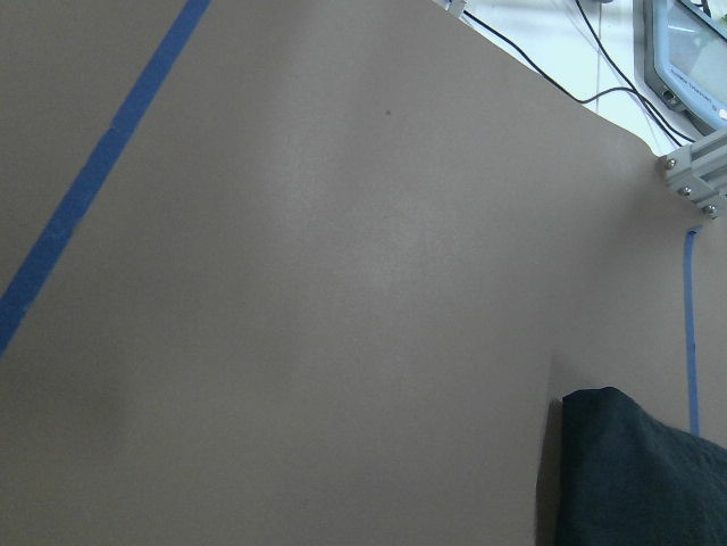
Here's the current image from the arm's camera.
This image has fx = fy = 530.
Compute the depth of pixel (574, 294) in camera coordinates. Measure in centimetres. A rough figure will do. I'd say 35 centimetres.
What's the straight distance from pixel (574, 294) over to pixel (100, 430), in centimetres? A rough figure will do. Estimated: 28 centimetres.
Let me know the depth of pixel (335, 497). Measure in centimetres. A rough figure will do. Its depth is about 23 centimetres.
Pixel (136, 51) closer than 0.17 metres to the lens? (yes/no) No
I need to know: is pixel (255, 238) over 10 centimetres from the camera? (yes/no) Yes
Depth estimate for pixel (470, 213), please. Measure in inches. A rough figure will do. 13 inches from the camera.
